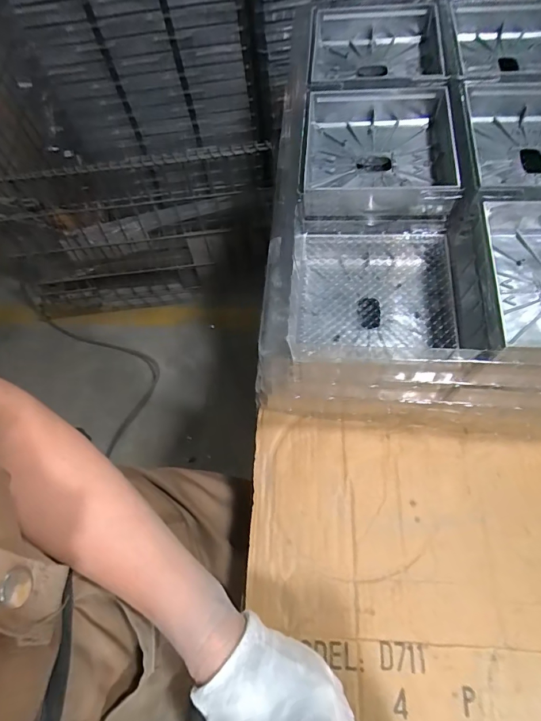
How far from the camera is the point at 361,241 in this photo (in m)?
0.387

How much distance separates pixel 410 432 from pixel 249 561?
0.200 metres

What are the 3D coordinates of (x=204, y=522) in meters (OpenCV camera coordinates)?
(-0.073, 0.179, 0.450)

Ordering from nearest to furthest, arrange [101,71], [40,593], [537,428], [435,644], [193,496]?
[40,593], [435,644], [537,428], [193,496], [101,71]

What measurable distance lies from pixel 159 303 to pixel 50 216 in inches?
15.45

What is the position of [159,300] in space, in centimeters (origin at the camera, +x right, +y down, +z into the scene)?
(-35.5, -19.3, 130.8)

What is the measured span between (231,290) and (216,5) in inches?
25.96

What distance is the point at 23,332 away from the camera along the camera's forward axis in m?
1.399

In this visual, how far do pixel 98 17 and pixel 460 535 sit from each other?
1116mm

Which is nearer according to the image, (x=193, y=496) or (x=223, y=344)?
(x=193, y=496)

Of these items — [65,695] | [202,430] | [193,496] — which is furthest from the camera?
[202,430]

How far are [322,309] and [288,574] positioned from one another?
24.7 centimetres

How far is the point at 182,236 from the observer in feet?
3.523

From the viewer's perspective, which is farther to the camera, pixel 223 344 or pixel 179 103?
pixel 223 344

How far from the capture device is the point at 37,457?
274mm

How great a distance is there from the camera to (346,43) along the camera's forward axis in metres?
0.517

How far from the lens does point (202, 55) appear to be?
2.918 ft

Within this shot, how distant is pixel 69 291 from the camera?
123.4 cm

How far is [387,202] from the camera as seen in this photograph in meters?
0.372

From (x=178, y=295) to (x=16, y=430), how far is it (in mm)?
1051

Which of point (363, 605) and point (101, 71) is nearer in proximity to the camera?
point (363, 605)

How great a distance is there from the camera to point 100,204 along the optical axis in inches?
39.46

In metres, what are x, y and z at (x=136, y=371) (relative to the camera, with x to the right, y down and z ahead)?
(-0.426, 0.036, 1.298)
